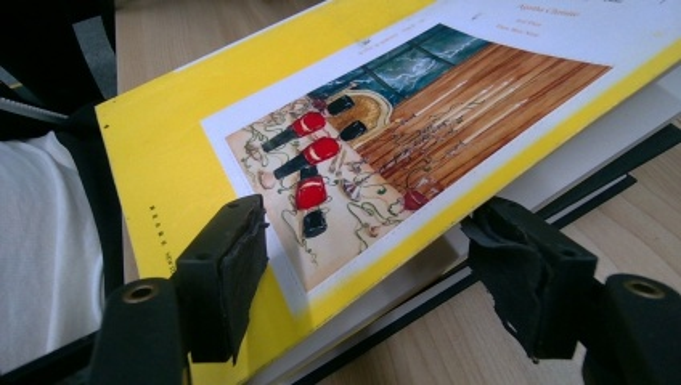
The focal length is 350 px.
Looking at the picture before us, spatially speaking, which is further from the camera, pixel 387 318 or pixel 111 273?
pixel 111 273

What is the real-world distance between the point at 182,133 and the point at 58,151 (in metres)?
0.193

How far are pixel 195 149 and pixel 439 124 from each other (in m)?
0.088

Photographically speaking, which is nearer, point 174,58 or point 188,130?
point 188,130

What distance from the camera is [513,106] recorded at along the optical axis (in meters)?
0.106

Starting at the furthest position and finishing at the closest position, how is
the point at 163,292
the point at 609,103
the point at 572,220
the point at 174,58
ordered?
the point at 174,58, the point at 572,220, the point at 609,103, the point at 163,292

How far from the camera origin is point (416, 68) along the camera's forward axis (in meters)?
0.138

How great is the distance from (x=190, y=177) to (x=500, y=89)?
10.8 centimetres

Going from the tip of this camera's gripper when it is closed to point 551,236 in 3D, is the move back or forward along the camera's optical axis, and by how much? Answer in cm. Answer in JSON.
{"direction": "back", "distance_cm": 4.1}

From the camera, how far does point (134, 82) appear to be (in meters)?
0.249

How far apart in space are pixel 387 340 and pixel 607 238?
0.363 ft

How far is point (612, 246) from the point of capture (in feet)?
0.511

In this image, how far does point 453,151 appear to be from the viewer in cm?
10.0

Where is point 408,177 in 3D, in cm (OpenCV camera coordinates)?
(1.9, -0.4, 9.8)

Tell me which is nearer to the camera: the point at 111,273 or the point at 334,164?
the point at 334,164

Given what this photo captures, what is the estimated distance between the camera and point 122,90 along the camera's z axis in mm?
246

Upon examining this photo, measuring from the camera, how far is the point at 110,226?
0.214 m

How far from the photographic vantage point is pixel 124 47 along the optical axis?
0.273 metres

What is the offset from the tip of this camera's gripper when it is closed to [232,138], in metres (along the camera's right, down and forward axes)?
(-0.049, -0.027, 0.019)

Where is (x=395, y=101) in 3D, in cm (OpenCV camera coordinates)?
(2.0, -3.3, 12.6)

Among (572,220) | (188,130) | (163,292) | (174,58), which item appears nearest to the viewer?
(163,292)

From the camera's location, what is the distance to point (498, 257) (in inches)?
3.09

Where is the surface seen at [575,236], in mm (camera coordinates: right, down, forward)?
(109, 20, 160)

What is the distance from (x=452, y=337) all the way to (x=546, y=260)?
91 mm

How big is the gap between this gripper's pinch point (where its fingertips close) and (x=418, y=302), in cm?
6.2

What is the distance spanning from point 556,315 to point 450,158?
0.048m

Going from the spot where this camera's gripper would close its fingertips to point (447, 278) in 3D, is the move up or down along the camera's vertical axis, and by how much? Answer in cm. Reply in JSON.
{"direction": "down", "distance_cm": 3.2}
